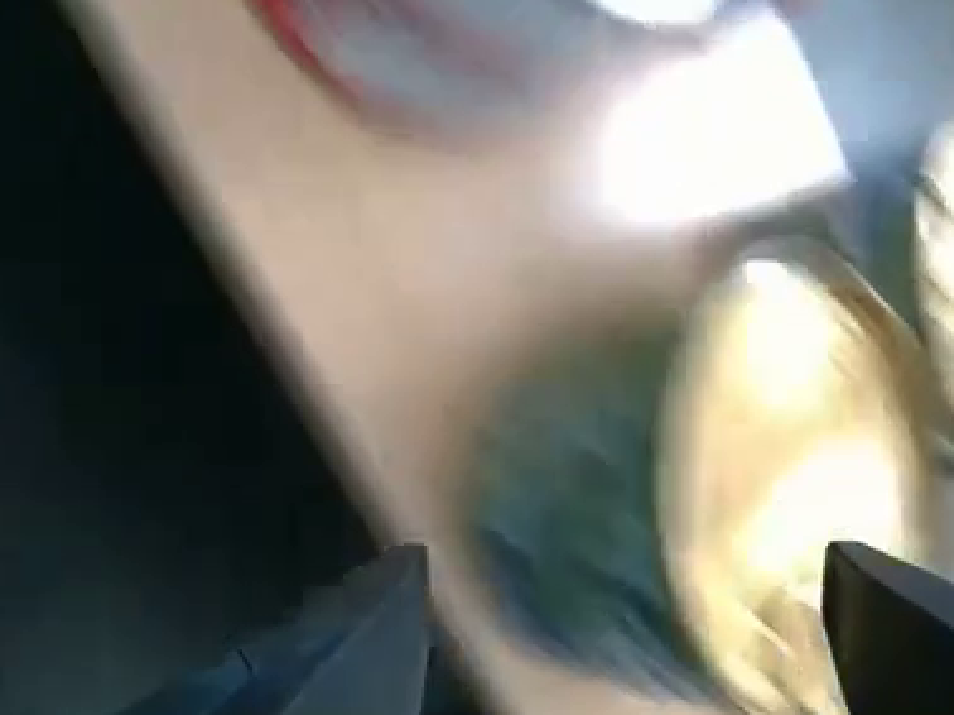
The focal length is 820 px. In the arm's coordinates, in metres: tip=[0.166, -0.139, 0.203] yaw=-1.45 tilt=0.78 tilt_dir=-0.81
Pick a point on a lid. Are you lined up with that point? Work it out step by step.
Lid: pixel (793, 471)
Where the gripper would land if it went straight down: (366, 546)
Error right in the picture ≈ 0.065 m
Error up in the picture ≈ 0.016 m
Picture right, in the arm's axes = (cos(yaw), sin(yaw)) = (cos(-1.45), sin(-1.45)) = (0.121, -0.993)
Picture up, in the arm's axes = (-sin(yaw), cos(yaw)) = (0.993, 0.121)
Move = error right * picture right + error up * picture up = 0.065 * (0.121, -0.993) + 0.016 * (0.993, 0.121) = (0.024, -0.063) m
Target = tip + move = (0.166, -0.139) + (0.024, -0.063) = (0.190, -0.202) m
Length of the move = sqrt(0.024^2 + (-0.063)^2) = 0.067 m
Lined up (within 0.02 m)? 0.067 >= 0.02, so no
